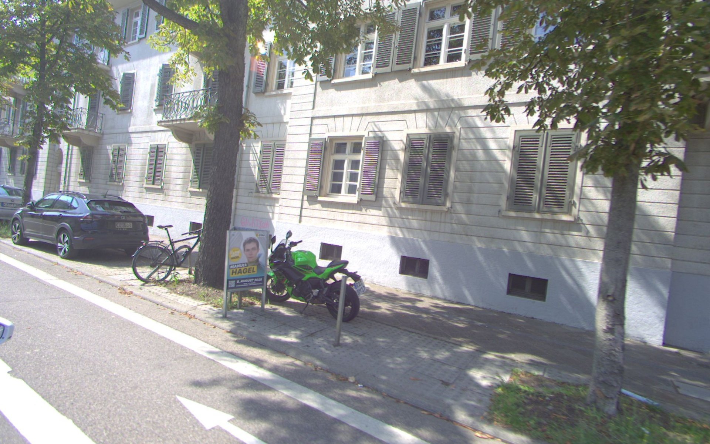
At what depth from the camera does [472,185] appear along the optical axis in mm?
8374

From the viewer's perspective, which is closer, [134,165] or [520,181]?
[520,181]

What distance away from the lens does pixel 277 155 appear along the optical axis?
12161 mm

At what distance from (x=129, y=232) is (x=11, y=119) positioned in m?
25.1

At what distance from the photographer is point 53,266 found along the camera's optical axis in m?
7.75

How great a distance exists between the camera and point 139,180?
53.8 feet

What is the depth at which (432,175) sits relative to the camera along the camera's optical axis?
8913 millimetres

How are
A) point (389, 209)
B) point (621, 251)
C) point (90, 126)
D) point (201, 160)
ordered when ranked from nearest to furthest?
1. point (621, 251)
2. point (389, 209)
3. point (201, 160)
4. point (90, 126)

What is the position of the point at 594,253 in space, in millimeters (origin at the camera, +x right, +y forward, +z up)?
(4628, 7112, -405)

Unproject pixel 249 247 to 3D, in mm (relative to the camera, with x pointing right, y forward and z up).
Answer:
(-1622, 5537, -222)

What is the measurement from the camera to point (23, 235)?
9.54 meters

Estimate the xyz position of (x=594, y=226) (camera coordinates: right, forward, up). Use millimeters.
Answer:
(4637, 7116, 100)

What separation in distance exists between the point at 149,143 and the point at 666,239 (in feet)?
58.8

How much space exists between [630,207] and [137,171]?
18281mm

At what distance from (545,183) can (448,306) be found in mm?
3176

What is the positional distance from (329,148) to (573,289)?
7.04m

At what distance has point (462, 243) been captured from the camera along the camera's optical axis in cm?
844

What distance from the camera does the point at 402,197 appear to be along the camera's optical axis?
9.25 metres

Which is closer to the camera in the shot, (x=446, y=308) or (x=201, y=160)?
(x=446, y=308)

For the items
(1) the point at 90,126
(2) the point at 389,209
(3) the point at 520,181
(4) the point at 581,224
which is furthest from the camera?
(1) the point at 90,126

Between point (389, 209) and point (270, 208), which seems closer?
point (389, 209)

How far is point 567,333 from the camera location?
6642 millimetres

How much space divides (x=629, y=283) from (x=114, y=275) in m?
8.39
